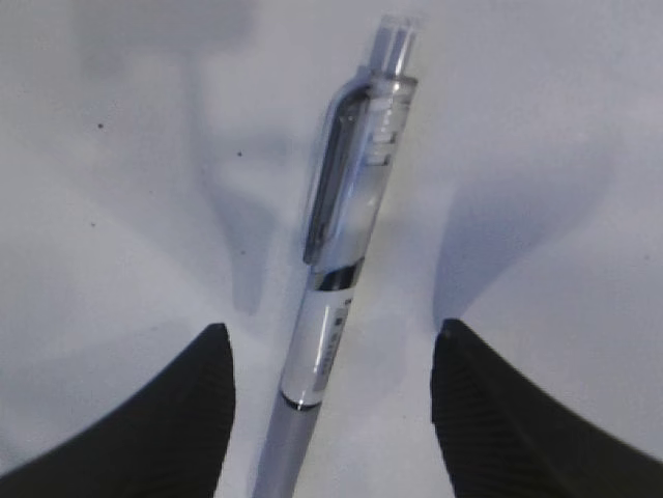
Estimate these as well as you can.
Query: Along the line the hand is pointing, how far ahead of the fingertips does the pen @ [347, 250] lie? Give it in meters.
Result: 0.006 m.
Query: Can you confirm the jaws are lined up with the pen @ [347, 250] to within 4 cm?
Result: Yes.
